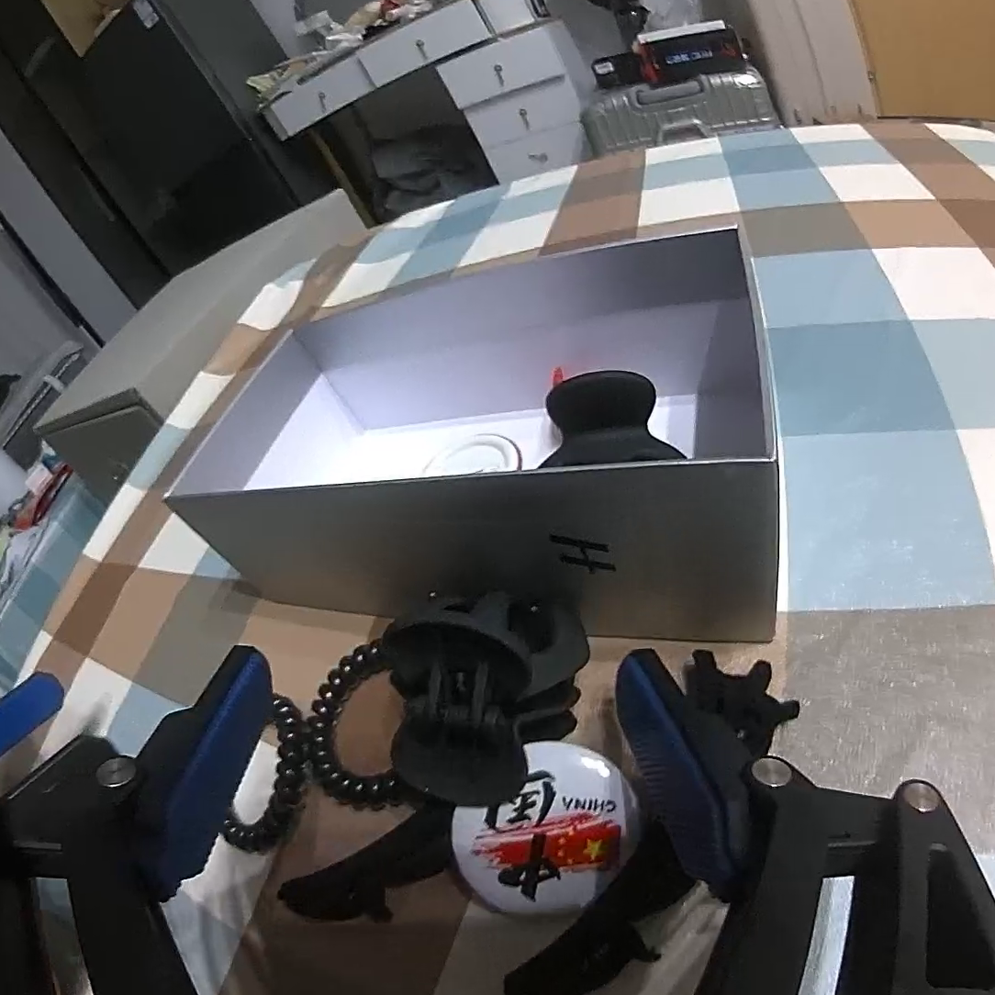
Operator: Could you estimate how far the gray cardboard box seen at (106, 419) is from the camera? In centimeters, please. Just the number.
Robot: 48
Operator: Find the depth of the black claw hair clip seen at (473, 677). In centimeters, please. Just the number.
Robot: 11
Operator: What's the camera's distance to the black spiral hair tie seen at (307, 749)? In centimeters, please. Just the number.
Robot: 15
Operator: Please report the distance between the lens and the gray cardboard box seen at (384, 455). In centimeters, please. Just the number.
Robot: 24
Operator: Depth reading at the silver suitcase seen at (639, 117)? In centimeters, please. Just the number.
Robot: 102
